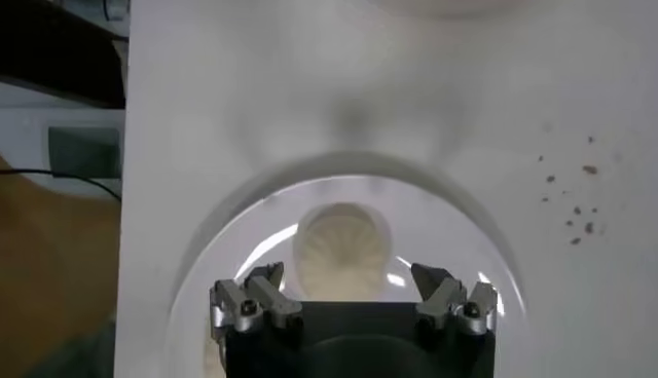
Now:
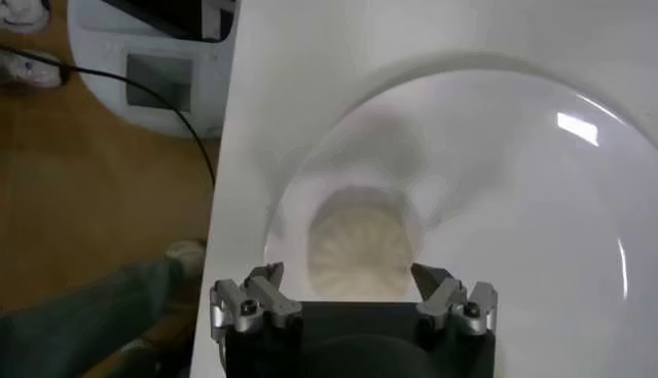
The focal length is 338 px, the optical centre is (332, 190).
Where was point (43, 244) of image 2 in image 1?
out of view
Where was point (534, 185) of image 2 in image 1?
[394, 260]
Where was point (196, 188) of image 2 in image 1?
hidden
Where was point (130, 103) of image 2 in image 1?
[54, 174]
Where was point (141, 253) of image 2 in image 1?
[86, 321]
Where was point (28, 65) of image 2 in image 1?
out of view
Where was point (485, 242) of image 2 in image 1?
hidden
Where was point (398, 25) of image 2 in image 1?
[266, 136]
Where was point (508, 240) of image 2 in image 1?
hidden
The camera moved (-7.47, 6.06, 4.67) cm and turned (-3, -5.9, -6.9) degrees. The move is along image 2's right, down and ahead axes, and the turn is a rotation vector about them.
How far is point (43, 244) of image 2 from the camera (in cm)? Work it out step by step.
In image 1: out of view, so can't triangulate
Depth by eye ≈ 110.6 cm
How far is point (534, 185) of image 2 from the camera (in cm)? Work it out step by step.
In image 1: (394, 260)
Lens distortion: small
Corrected for the turn = (394, 260) rotated by (3, 5.9, 6.9) degrees = (422, 252)
Parallax in x = 422 − 534 = -112 px
Pixels from centre = 422 − 332 = 90 px
Depth = (focal length × move right − pixels from centre × move ahead) ÷ parallax = (338 × (-7.47) − 90 × 4.67) ÷ (-112) = (-2524.86 − 420.3) ÷ (-112) = -2945.16 ÷ (-112) = 26.3 cm
